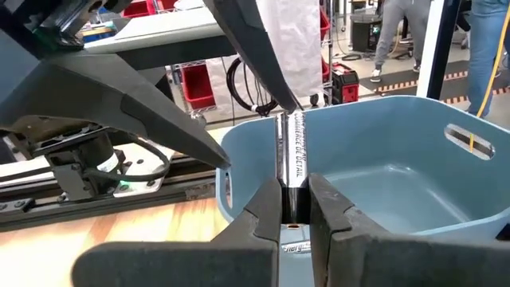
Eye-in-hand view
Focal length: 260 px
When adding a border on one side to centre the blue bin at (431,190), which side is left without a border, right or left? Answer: left
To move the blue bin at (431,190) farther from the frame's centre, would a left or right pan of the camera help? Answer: left
